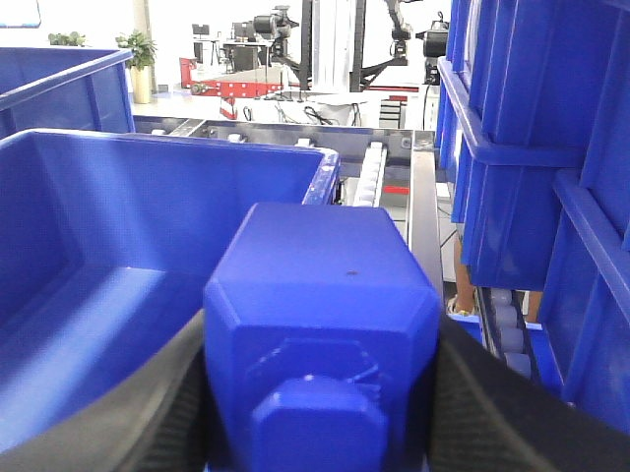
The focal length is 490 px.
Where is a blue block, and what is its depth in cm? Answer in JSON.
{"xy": [321, 334], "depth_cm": 8.0}
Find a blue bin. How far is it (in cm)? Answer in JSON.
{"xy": [89, 245], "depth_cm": 59.2}
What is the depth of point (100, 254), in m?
0.595
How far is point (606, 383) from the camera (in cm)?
36.0
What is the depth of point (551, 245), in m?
0.511
